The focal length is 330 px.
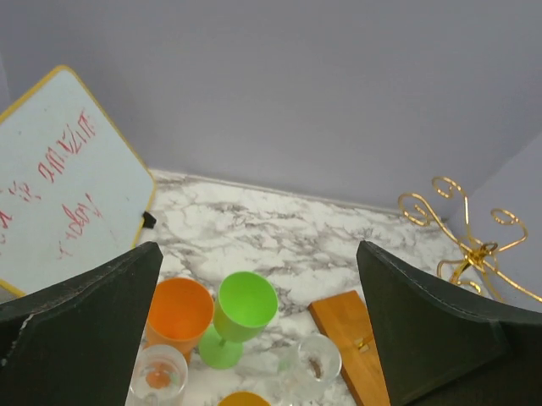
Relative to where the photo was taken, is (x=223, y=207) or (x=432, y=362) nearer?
(x=432, y=362)

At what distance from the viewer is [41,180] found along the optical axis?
1.456 feet

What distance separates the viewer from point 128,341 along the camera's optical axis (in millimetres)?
116

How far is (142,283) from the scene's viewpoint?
12.8 centimetres

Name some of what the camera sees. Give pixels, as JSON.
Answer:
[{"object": "green glass", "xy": [243, 309]}]

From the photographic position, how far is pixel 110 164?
586 mm

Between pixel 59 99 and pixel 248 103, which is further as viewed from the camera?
pixel 248 103

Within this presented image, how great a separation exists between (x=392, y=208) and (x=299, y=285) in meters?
0.473

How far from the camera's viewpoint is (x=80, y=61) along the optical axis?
1.926 feet

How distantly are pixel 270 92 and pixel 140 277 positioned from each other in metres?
0.612

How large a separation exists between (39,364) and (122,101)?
677 mm

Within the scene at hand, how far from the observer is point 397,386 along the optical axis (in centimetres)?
10.4

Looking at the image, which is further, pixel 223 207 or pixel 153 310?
pixel 223 207

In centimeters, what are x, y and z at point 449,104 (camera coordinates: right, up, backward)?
(40.4, 23.7, -75.7)

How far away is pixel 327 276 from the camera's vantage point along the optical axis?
29.17 inches

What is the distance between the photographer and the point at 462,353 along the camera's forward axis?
68 mm

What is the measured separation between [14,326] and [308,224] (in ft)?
2.575

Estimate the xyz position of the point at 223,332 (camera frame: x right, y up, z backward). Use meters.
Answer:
(-0.068, -0.169, -0.444)
